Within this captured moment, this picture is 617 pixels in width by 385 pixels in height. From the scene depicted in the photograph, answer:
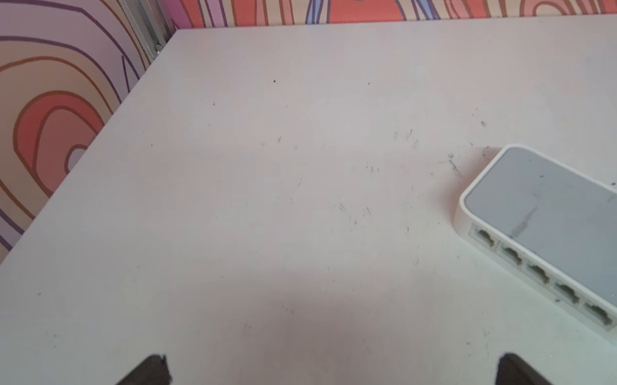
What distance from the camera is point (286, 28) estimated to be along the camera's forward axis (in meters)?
0.399

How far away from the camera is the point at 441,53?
32.4cm

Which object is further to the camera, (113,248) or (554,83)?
(554,83)

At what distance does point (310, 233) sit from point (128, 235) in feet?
0.423

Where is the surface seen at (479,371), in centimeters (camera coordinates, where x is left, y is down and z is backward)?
(-8.4, 8.2, -16.2)

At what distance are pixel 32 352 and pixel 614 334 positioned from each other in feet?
1.016

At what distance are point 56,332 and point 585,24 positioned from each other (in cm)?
50.4

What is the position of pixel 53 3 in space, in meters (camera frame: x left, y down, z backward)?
(0.246, -0.171, -0.341)

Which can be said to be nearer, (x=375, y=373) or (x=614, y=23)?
(x=375, y=373)

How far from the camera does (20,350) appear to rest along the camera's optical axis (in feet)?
0.682

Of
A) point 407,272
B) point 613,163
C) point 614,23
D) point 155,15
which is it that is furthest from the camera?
point 155,15

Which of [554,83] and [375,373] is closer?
[375,373]

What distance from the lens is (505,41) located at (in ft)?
1.055

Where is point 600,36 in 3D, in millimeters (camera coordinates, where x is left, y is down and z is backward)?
(-285, -142, -306)

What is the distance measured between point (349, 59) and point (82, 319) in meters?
0.296

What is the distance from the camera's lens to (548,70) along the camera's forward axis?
287 millimetres

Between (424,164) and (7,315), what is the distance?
0.286 m

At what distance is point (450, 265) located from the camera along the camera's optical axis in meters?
0.196

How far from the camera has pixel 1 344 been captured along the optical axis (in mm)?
212

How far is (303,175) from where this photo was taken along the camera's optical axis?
0.255 meters

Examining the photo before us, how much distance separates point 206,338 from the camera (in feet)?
0.636

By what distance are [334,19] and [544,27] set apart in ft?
0.764

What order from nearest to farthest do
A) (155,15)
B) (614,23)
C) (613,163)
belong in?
(613,163), (614,23), (155,15)
